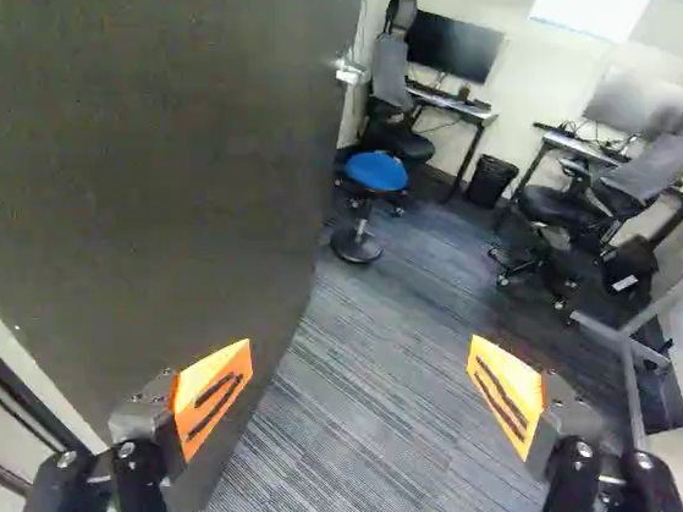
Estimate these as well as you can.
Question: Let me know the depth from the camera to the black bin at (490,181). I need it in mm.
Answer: I'd say 2685 mm.

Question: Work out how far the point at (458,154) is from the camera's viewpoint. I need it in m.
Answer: Roughly 3.016 m from the viewpoint.

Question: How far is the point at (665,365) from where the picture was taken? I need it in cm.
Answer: The camera is 144.4 cm from the point at (665,365).

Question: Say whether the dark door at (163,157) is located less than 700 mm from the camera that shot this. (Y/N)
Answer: Y

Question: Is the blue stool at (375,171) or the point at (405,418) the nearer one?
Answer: The point at (405,418) is in front.

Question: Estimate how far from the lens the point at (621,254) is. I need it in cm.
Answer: Roughly 218.0 cm from the viewpoint.

